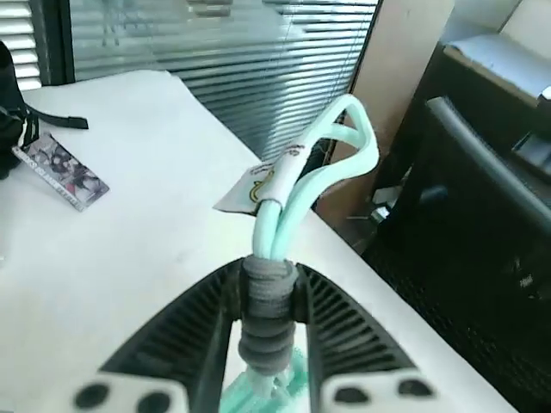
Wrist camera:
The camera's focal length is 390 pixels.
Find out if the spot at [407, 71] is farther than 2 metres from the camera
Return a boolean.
False
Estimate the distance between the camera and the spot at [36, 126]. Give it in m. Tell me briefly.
Estimated at 0.435 metres.
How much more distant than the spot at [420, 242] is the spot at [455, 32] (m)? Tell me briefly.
Roughly 0.648 metres.
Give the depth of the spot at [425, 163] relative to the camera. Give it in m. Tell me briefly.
Estimated at 0.564 metres.
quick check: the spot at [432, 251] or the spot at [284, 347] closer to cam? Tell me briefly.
Should be the spot at [284, 347].
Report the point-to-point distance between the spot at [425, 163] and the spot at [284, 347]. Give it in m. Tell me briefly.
Looks like 0.487 metres.
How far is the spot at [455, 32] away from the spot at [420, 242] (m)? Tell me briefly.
Somewhere around 0.974 metres.
